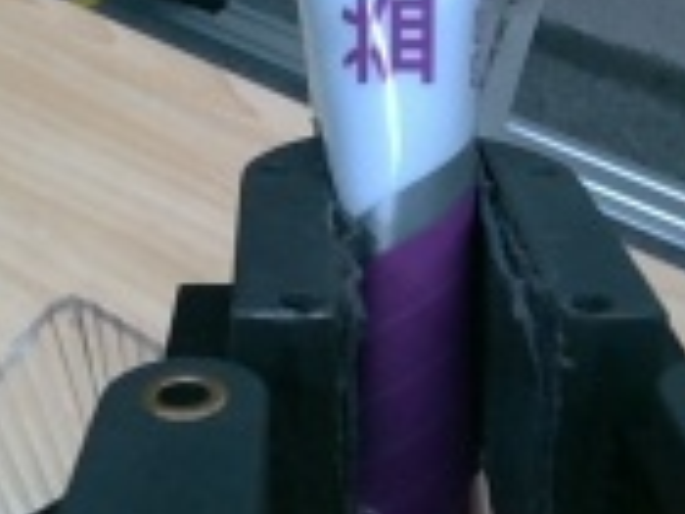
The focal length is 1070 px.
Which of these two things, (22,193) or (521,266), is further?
(22,193)

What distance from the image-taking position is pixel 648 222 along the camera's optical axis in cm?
118.8

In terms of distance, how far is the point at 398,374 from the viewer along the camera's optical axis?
9.3cm

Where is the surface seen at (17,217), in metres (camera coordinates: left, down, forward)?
(0.127, -0.016, 0.412)

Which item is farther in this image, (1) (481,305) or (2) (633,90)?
(2) (633,90)

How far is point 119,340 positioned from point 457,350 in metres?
0.163

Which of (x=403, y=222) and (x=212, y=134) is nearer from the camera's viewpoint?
(x=403, y=222)

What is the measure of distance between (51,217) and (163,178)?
1.86 inches

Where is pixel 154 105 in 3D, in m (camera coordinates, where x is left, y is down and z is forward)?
(0.082, -0.066, 0.454)

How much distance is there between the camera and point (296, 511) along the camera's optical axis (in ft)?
0.265

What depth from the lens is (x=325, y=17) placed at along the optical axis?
91mm

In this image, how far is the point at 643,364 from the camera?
0.078 meters

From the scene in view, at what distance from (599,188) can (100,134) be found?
2.880 ft

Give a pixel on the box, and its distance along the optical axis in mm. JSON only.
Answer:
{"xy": [17, 423], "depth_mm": 251}

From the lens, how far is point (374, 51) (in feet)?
0.296

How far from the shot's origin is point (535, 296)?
81 millimetres

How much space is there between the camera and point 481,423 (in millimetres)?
96
